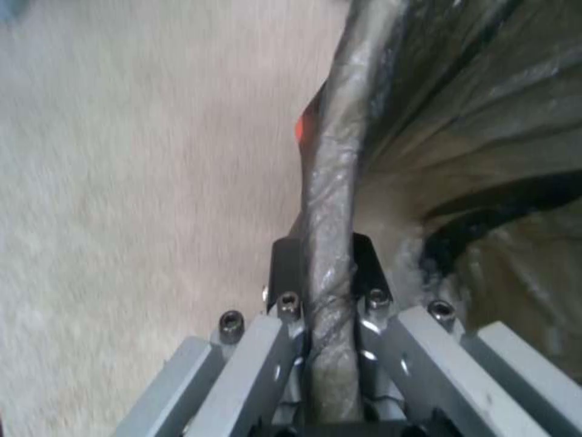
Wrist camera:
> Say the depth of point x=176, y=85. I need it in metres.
0.329 metres
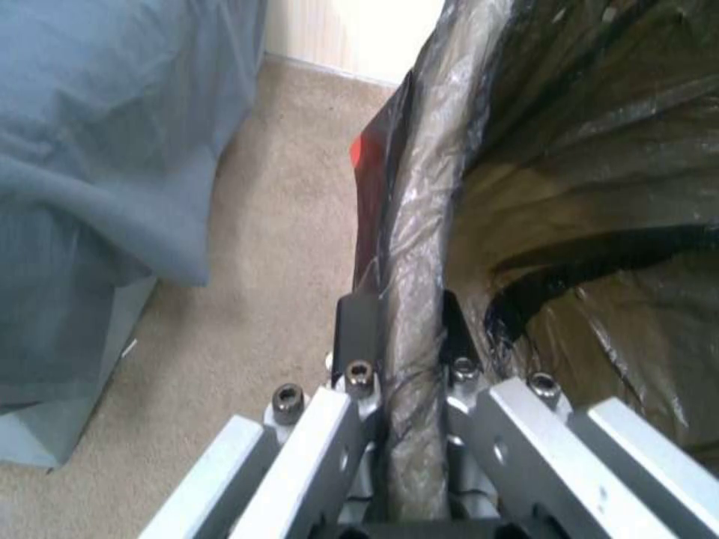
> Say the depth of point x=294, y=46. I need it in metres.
0.837 metres
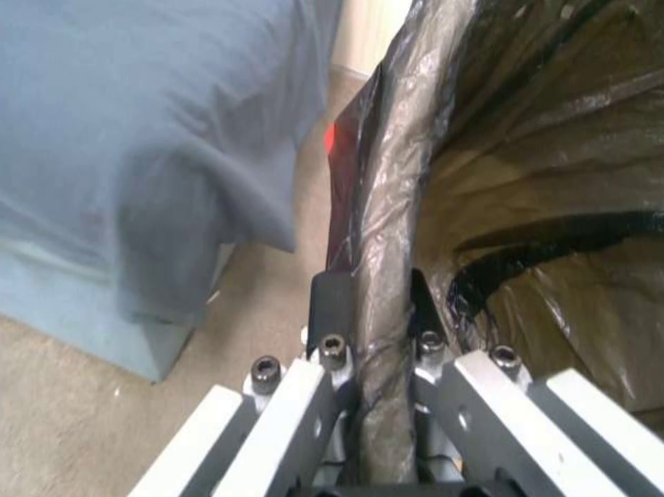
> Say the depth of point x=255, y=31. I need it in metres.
0.329 metres
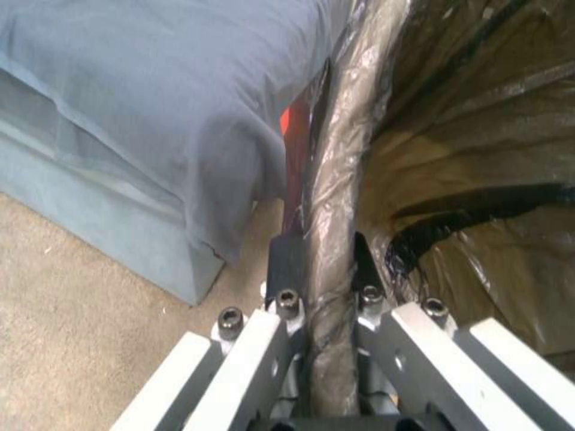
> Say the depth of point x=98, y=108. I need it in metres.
0.244 metres
